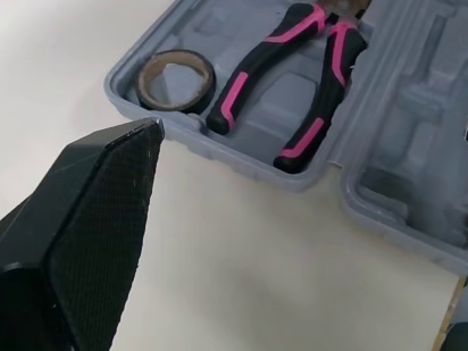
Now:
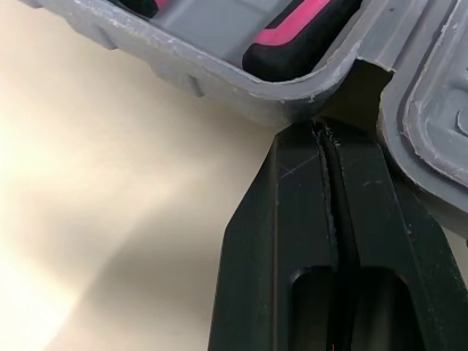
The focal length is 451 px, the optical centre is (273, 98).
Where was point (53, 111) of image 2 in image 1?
[86, 82]
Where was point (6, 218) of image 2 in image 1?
[63, 121]
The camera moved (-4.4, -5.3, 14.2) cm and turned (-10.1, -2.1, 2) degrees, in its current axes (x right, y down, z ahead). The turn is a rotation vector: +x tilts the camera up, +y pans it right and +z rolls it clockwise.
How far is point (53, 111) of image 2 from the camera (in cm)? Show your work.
Same point in image 1: (86, 82)
Lens distortion: small
Corrected for the turn = (86, 82) rotated by (10.1, 2.1, -2) degrees = (100, 8)
Parallax in y = 8 - 111 = -103 px
Pixels from centre = 8 - 98 = -90 px
Depth = (focal length × move down - pixels from centre × move ahead) / parallax = (451 × (-5.3) - (-90) × 14.2) / (-103) = (-2390.3 - (-1278)) / (-103) = -1112.3 / (-103) = 10.8 cm
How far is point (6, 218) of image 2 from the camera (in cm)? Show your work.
Same point in image 1: (63, 121)
Lens distortion: small
Corrected for the turn = (63, 121) rotated by (10.1, 2.1, -2) degrees = (81, 48)
Parallax in y = 48 - 218 = -170 px
Pixels from centre = 48 - 98 = -50 px
Depth = (focal length × move down - pixels from centre × move ahead) / parallax = (451 × (-5.3) - (-50) × 14.2) / (-170) = (-2390.3 - (-710)) / (-170) = -1680.3 / (-170) = 9.9 cm
